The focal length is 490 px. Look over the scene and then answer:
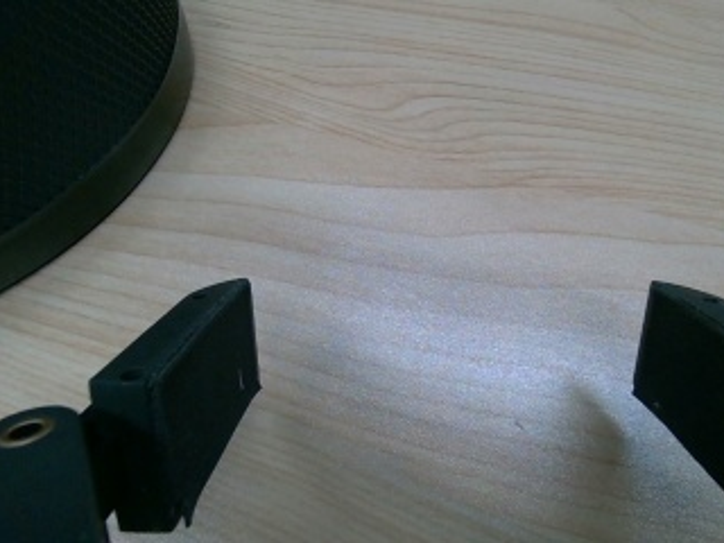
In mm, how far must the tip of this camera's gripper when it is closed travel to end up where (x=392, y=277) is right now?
19

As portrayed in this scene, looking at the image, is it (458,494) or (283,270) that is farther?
(283,270)

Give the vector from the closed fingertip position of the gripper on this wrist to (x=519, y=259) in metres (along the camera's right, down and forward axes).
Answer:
(0.023, -0.010, 0.014)

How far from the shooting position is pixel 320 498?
0.102 metres

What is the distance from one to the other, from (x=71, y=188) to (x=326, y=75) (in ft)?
0.279

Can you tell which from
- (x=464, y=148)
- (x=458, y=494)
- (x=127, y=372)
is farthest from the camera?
(x=464, y=148)

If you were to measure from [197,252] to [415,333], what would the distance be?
6.2cm

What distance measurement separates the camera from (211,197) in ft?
0.472

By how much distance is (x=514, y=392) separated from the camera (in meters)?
0.109

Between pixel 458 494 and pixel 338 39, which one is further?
pixel 338 39

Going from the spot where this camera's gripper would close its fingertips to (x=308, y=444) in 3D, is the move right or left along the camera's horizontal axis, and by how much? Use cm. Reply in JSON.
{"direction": "left", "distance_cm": 2.9}

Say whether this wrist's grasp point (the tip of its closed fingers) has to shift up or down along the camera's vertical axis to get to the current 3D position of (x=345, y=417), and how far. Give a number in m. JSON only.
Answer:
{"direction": "down", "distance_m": 0.026}

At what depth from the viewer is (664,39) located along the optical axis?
16.5cm

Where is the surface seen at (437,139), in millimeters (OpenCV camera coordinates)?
(23, -40, 149)

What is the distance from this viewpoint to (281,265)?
0.131 meters

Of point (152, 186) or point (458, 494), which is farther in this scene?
point (152, 186)

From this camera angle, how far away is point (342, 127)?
0.154 metres

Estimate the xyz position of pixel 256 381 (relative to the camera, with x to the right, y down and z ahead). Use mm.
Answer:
(-20, 21, 96)

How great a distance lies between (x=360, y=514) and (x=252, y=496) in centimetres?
2.3

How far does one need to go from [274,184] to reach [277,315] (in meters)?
0.042

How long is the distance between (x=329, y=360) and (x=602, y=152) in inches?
3.96

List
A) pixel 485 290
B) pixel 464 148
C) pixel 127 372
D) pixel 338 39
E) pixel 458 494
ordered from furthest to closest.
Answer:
pixel 338 39, pixel 464 148, pixel 485 290, pixel 458 494, pixel 127 372

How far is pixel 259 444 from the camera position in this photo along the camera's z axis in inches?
4.26

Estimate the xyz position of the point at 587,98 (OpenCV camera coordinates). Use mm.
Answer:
(73, -56, 153)

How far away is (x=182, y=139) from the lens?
15.6 centimetres

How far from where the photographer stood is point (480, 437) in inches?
4.11

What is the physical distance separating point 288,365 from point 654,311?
0.256 ft
